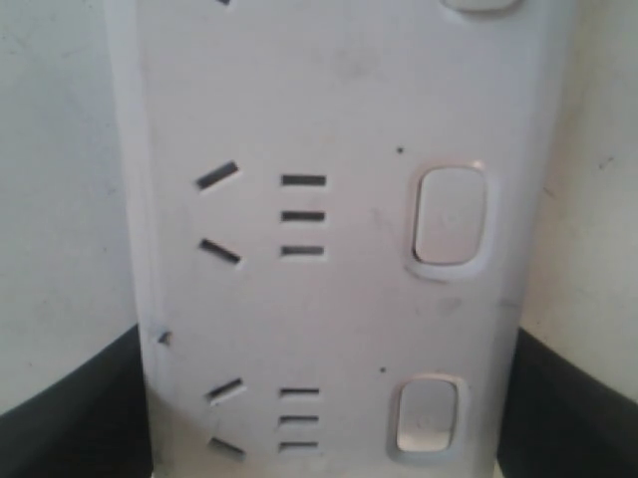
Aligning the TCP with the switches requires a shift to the right.
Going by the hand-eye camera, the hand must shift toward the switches up.
